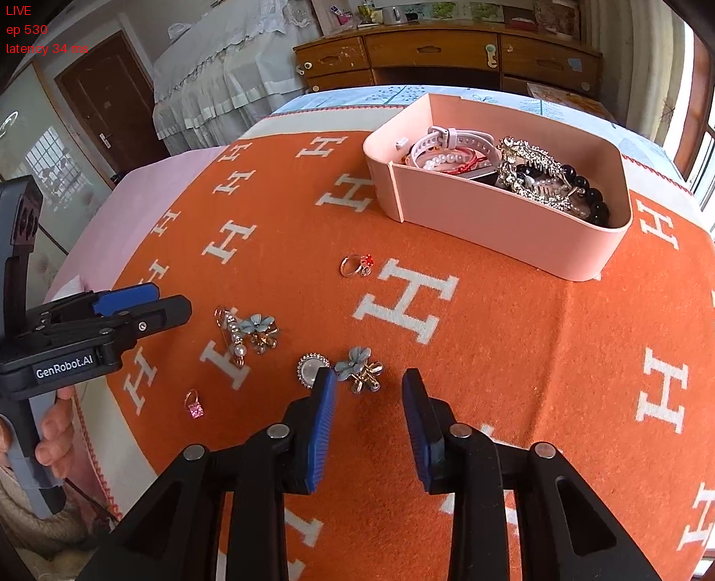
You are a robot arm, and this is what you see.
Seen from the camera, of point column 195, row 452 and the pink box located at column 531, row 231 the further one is the pink box located at column 531, row 231.
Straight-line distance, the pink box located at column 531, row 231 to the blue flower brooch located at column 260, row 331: sixteen centimetres.
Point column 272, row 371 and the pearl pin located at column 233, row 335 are four centimetres apart.
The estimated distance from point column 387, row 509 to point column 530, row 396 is nine centimetres.
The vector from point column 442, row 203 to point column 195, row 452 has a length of sixteen centimetres.
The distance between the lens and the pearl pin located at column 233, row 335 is seventeen centimetres.
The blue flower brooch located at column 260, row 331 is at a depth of sixteen centimetres.
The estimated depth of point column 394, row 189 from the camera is seventeen centimetres.
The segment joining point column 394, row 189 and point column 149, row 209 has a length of ninety-one centimetres.
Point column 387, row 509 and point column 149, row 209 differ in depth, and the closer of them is point column 387, row 509.
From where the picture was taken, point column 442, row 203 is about sixteen centimetres away.
